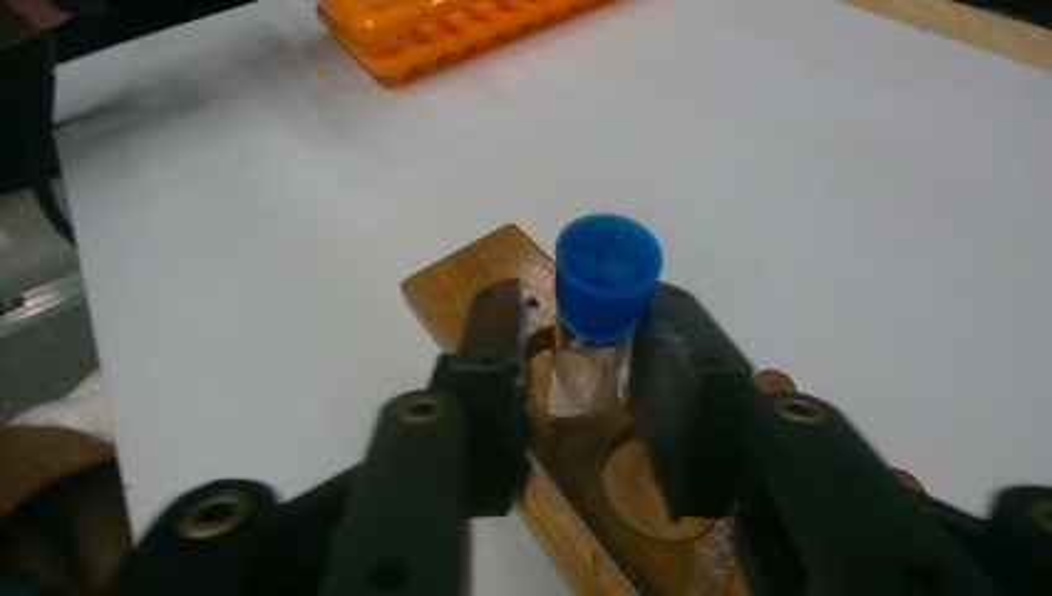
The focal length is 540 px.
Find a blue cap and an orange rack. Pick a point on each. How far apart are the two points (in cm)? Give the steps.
Blue cap: at (609, 249), depth ≈ 7.4 cm
Orange rack: at (403, 36), depth ≈ 35.2 cm
Difference in the image plane ≈ 18.8 cm
Depth difference = 35.2 - 7.4 = 27.8 cm
Straight-line distance = √(difference in the image plane² + depth difference²) = √(18.8² + 27.8²) = 33.6 cm
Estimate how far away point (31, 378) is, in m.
1.037
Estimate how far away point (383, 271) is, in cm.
25.7
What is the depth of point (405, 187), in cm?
29.4
